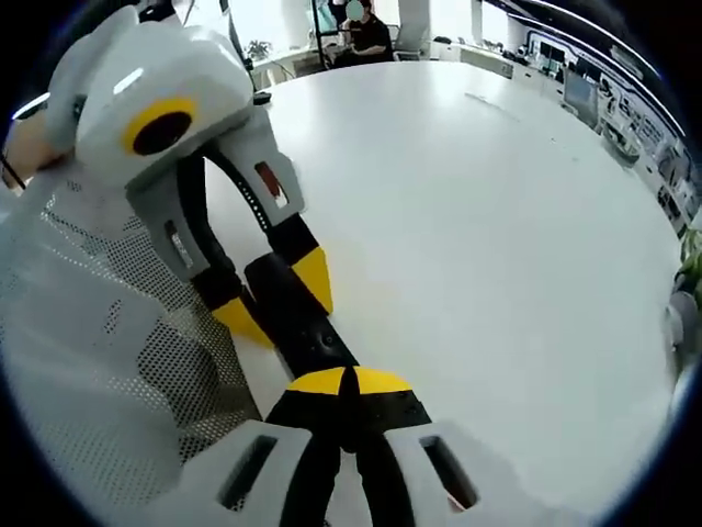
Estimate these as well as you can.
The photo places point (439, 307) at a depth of 151 mm.
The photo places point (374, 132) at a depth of 287 mm.
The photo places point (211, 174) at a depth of 292 mm.
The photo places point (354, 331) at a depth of 151 mm.
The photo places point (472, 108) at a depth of 335 mm.
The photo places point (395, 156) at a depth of 249 mm.
